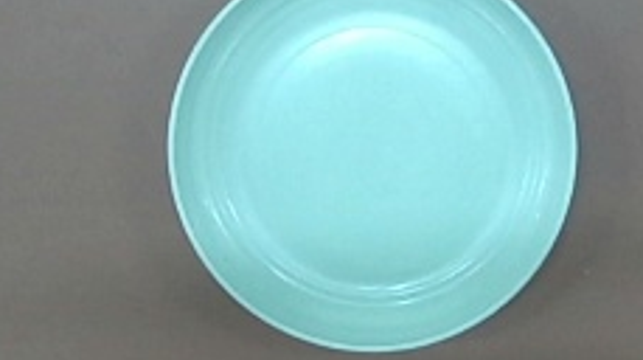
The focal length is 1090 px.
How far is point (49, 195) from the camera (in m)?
0.555
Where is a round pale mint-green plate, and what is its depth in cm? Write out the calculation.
Location: (369, 127)
Endpoints: (169, 147), (574, 147)
Size in pixels = 574 − 169 = 405 px
Real size ≈ 19.5 cm
Depth = focal length × real size / size in pixels = 1090 × 19.5 / 405 = 52.5 cm
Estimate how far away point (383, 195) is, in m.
0.547
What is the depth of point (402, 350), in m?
0.565
